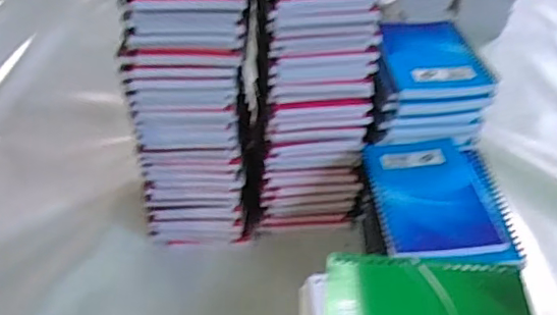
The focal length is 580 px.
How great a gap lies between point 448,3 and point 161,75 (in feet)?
2.15

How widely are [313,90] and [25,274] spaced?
0.32m

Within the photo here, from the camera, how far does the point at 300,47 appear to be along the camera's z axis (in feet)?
1.52

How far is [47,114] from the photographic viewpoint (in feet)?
2.56

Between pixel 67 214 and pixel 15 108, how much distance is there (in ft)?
0.86

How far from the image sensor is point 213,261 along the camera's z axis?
0.55 meters

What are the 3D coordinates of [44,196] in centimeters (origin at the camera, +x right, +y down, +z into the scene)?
(-26.1, 4.3, 64.7)

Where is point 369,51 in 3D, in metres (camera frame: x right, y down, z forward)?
(0.074, -0.087, 0.470)

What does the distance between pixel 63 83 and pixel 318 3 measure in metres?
0.52

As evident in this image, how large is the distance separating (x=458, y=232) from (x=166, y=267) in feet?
0.91

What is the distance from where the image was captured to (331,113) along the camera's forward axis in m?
0.49

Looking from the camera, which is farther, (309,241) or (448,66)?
(309,241)

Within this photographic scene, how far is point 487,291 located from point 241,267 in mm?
238

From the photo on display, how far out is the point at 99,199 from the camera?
25.27 inches

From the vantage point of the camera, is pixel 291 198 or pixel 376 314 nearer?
pixel 376 314

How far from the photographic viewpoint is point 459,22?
962 millimetres

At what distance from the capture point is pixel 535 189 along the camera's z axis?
61.8cm

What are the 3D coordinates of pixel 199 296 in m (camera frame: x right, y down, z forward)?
(-0.071, 0.124, 0.516)

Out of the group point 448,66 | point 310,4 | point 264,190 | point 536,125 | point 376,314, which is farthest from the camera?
point 536,125

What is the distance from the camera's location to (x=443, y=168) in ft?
1.56

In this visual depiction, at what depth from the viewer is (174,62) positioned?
456mm

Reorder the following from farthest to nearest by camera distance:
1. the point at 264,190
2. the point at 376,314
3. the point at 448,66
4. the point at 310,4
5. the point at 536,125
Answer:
the point at 536,125
the point at 264,190
the point at 448,66
the point at 310,4
the point at 376,314

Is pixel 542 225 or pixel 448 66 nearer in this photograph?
pixel 448 66
